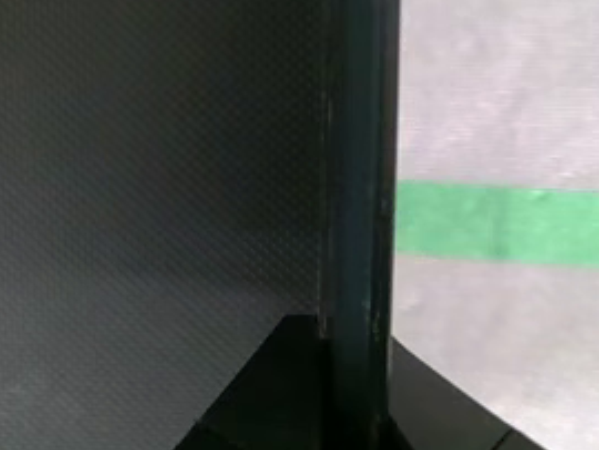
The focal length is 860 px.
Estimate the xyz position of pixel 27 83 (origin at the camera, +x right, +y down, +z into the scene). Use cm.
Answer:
(-5.5, -2.9, 17.0)

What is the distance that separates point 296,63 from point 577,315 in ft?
0.36

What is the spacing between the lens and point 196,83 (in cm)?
16.7

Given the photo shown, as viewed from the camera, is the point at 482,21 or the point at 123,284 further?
the point at 482,21

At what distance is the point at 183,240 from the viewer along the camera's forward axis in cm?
17.2

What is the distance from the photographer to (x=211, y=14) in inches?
6.46

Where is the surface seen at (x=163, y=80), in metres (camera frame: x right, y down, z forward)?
(-0.027, -0.028, 0.167)

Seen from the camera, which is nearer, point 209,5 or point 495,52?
point 209,5

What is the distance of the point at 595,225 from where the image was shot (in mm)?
221

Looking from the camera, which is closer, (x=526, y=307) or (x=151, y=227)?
(x=151, y=227)

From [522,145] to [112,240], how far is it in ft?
0.35

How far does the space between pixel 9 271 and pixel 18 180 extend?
19 mm

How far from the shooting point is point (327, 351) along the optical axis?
0.09m

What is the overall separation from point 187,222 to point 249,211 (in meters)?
0.01

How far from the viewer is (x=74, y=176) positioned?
172 mm

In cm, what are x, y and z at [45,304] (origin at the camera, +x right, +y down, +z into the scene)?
(-5.3, 1.7, 17.8)

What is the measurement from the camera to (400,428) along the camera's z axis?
0.08 meters

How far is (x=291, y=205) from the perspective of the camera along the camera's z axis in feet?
0.55

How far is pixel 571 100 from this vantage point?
0.716 ft
